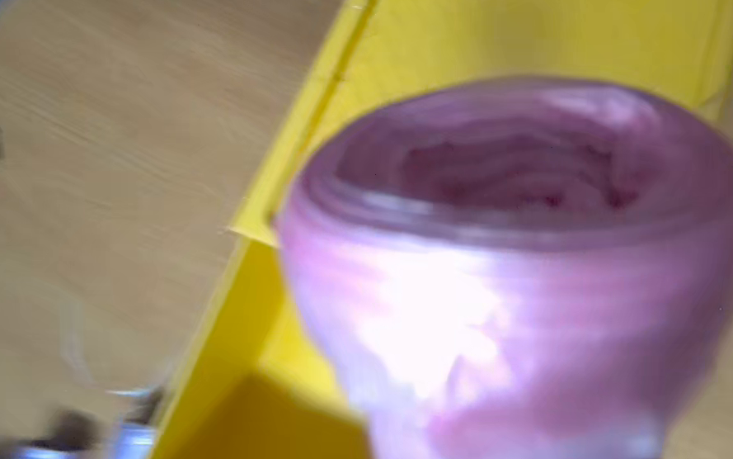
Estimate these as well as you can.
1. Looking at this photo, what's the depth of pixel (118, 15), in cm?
58.6 cm from the camera.
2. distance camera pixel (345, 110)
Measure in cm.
Roughly 25.5 cm from the viewpoint.
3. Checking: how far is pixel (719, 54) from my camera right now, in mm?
Estimated at 215 mm.
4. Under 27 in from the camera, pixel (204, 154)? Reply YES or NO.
YES
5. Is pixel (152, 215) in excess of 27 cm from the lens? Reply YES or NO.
YES
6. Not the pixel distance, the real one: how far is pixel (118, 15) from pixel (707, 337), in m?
approx 0.625 m
